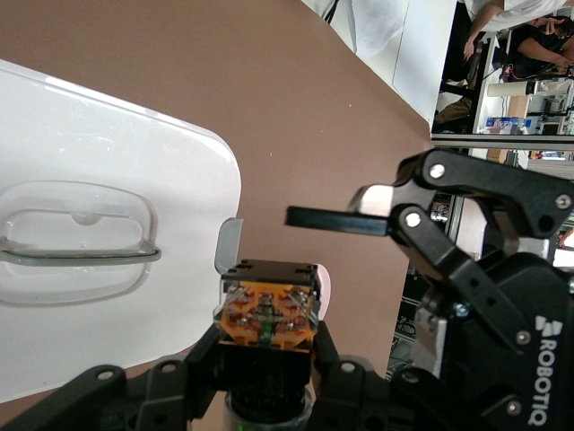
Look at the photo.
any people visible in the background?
Yes, at the top right
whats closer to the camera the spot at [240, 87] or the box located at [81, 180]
The box located at [81, 180]
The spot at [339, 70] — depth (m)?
Roughly 0.751 metres
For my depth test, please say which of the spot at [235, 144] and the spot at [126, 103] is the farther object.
The spot at [235, 144]
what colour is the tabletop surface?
Brown
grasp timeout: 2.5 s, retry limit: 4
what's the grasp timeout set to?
2.5 s
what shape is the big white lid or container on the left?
It's a rectangle with rounded corners.
